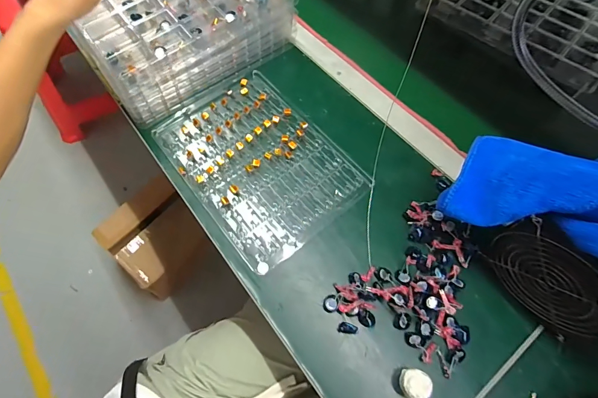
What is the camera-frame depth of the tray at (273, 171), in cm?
48.2
